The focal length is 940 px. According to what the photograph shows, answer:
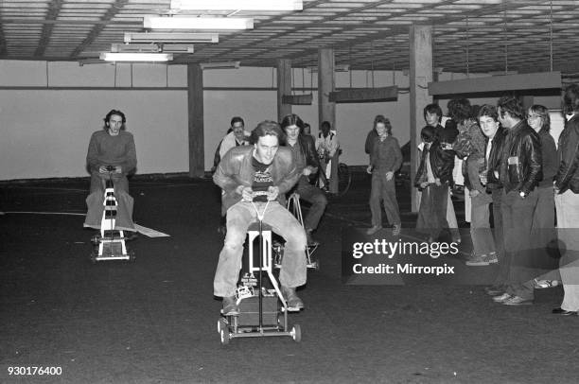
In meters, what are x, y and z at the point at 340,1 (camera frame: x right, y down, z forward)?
(0.76, -2.86, 14.11)

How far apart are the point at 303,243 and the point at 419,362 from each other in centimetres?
153

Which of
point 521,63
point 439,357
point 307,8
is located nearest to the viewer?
point 439,357

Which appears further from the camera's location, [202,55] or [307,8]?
[202,55]

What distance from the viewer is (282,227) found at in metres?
7.28

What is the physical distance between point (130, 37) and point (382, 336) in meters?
9.70

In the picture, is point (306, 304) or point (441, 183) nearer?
point (306, 304)

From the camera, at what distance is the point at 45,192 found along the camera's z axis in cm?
2383

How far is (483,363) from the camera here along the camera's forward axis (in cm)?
620

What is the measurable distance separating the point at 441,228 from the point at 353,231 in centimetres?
281

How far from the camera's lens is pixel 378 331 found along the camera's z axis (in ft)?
23.8

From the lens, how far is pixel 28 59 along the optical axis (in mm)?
27453

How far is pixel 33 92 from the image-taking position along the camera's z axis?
28.2 meters

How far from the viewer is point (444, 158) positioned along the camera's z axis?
1124 cm

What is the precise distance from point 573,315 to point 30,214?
12.2 m

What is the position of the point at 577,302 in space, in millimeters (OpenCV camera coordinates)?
(2365, 905, 7711)

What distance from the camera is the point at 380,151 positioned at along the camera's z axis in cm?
1326

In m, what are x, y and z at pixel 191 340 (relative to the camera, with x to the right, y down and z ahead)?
(-0.73, 1.10, 6.98)

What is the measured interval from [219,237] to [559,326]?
6.92m

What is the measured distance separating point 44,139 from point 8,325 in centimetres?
2204

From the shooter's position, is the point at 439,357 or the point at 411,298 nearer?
the point at 439,357

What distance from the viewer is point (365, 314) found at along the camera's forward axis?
26.0ft

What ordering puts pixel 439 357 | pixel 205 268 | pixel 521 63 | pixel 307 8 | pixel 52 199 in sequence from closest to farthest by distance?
pixel 439 357, pixel 205 268, pixel 307 8, pixel 52 199, pixel 521 63
